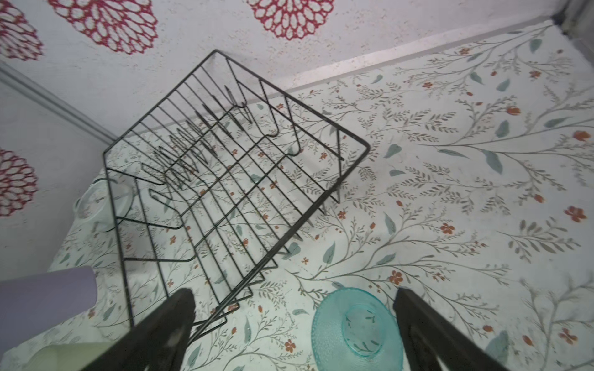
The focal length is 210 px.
distance from camera to the spot at pixel (x=296, y=176) in centimetres?
39.4 cm.
Range to the spot at pixel (x=55, y=178) in centimetres?
60.9 cm.
Of the spot at pixel (x=245, y=198) and the spot at pixel (x=475, y=220), which sits deeper in the scene?
The spot at pixel (x=245, y=198).
Distance between the spot at pixel (x=535, y=148) and the spot at pixel (x=324, y=259) please
I need it in centimetres.
31.7 cm.
Ranking the spot at pixel (x=65, y=220) and the spot at pixel (x=324, y=259) by distance from the camera, which comes out farther?
The spot at pixel (x=65, y=220).
